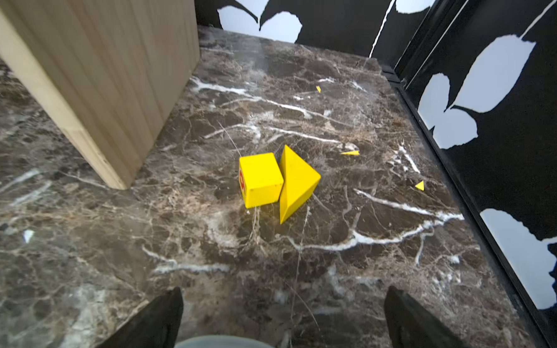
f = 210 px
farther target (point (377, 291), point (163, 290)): point (377, 291)
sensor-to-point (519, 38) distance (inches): 10.3
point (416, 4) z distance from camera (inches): 13.8
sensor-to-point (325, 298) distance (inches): 5.8
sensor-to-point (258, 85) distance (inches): 10.9
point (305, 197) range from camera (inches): 6.8
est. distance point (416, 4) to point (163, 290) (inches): 19.6
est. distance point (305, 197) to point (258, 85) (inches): 6.7
